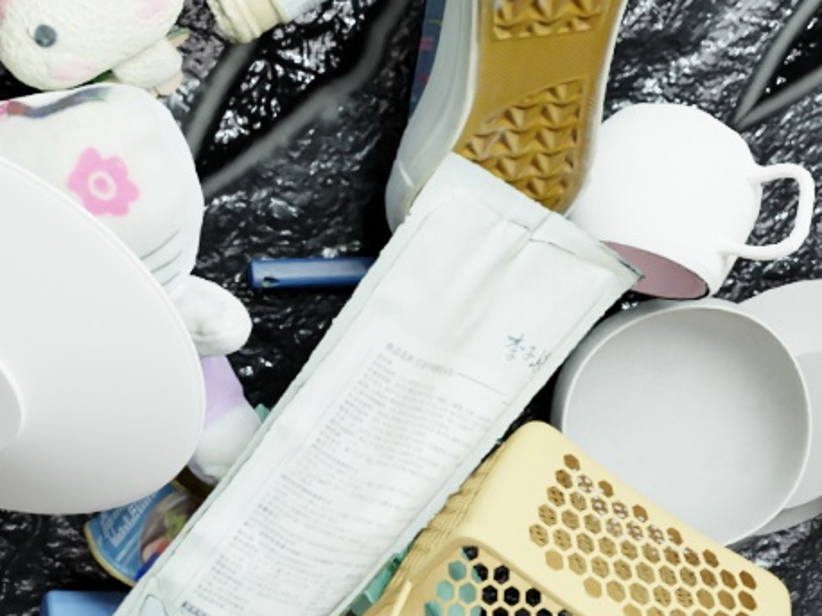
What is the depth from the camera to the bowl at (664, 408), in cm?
85.9
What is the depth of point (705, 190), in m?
0.721
